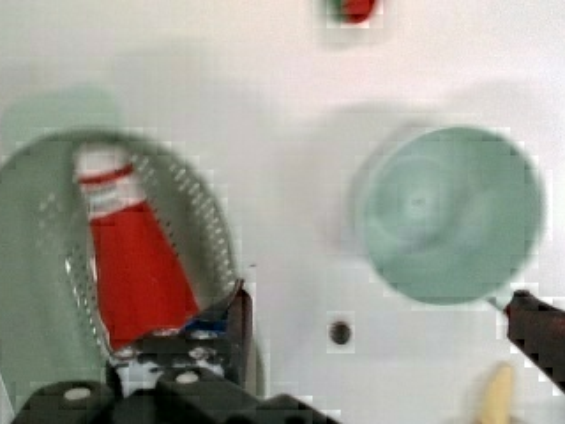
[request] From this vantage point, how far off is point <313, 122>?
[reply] 44.4 cm.
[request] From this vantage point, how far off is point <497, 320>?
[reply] 43.1 cm.
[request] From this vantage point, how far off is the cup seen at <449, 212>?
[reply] 43.0 cm.
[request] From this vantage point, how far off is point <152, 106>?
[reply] 44.2 cm.
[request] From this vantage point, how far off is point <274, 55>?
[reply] 44.7 cm.
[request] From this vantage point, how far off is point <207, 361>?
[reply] 10.9 cm.
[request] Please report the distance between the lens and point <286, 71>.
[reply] The camera is 44.7 cm from point <286, 71>.
